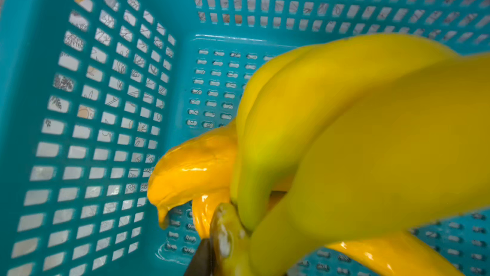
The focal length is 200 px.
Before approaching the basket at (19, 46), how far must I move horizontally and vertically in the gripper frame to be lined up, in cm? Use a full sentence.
To line the gripper up with the basket at (19, 46) in its own frame, it should move 9.3 cm to the left and 8.1 cm up.
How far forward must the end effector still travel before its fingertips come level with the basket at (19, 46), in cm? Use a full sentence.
Along where the gripper points, the separation between its tips and the basket at (19, 46) is 3.0 cm.
